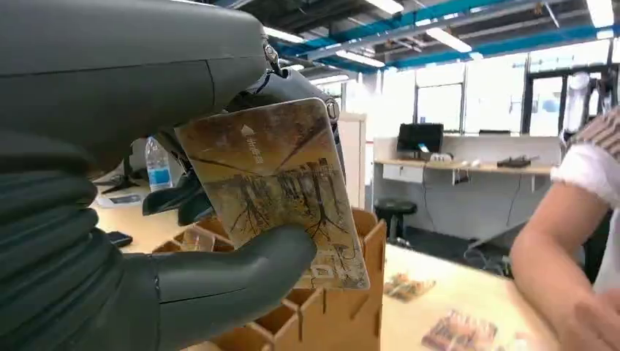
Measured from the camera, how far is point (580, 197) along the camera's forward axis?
460mm

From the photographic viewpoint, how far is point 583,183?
1.514ft

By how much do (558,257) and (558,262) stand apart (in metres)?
0.017

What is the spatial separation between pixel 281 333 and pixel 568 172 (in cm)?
52.3

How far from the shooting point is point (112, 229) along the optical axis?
73.0 cm

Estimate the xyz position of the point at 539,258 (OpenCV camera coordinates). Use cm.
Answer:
(29.1, 10.6, 40.1)

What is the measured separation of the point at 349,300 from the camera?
0.235m

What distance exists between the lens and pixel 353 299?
238mm

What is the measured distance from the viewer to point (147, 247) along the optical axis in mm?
603

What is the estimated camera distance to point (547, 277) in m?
0.364

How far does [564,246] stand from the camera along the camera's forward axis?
438 millimetres

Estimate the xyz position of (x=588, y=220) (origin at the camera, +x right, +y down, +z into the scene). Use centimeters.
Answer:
(39.9, 6.3, 45.0)
